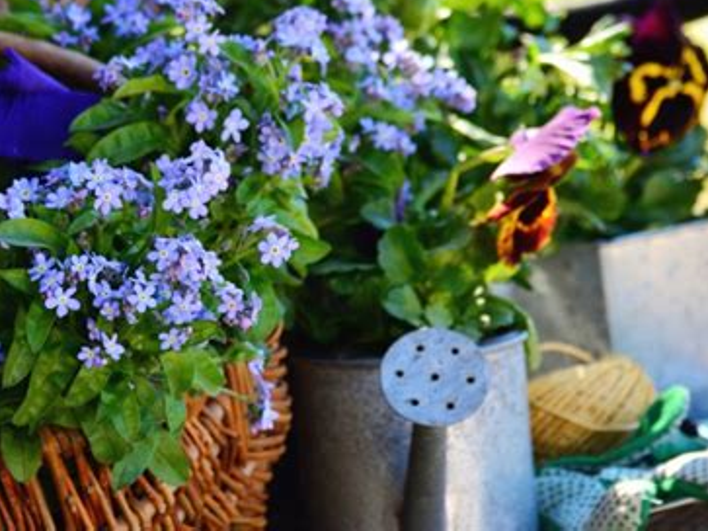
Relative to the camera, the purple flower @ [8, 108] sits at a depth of 105.7 cm.
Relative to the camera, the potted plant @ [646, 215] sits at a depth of 133.6 cm.
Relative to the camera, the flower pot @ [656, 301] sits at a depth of 131.7 cm.
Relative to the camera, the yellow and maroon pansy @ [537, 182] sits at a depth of 111.8 cm.
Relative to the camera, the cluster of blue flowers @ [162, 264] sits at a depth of 94.7 cm.
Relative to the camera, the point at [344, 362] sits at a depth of 111.7 cm.
